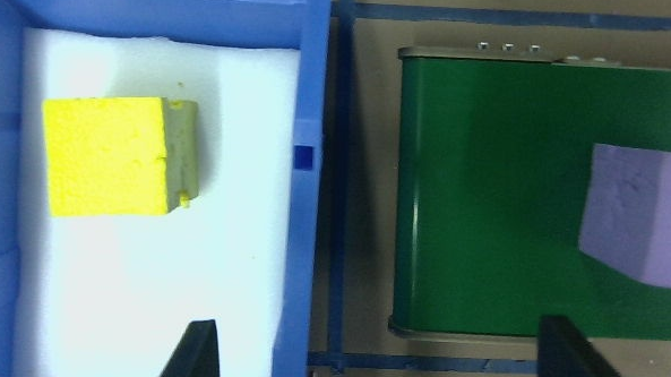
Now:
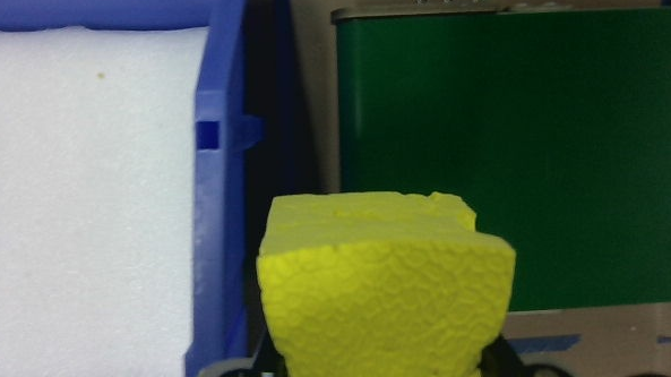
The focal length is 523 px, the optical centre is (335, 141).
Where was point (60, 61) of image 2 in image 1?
[142, 68]
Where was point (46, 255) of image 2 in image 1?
[113, 244]
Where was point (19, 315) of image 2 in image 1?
[82, 297]
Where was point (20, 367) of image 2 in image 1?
[79, 345]
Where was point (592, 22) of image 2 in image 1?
[637, 78]
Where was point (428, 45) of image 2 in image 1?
[486, 87]
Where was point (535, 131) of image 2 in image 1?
[576, 173]
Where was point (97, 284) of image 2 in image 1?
[157, 275]
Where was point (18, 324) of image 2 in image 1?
[81, 305]
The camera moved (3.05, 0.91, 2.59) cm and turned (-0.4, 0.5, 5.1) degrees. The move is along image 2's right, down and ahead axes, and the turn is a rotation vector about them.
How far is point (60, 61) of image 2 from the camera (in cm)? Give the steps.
Same point in image 1: (142, 68)
Lens distortion: small
Corrected for the turn = (142, 68) rotated by (0.4, -0.5, -5.1) degrees = (131, 82)
Disparity in x = 131 - 60 = 71 px
Pixels from centre = 131 - 335 = -204 px
Depth = (focal length * move right - pixels from centre * move ahead) / disparity = (523 * 3.05 - (-204) * 2.59) / 71 = (1595.15 - (-528.36)) / 71 = 2123.51 / 71 = 29.9 cm
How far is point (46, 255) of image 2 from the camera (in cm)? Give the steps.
Same point in image 1: (113, 244)
Lens distortion: small
Corrected for the turn = (113, 244) rotated by (0.4, -0.5, -5.1) degrees = (118, 260)
Disparity in x = 118 - 46 = 72 px
Pixels from centre = 118 - 335 = -217 px
Depth = (focal length * move right - pixels from centre * move ahead) / disparity = (523 * 3.05 - (-217) * 2.59) / 72 = (1595.15 - (-562.03)) / 72 = 2157.18 / 72 = 30.0 cm
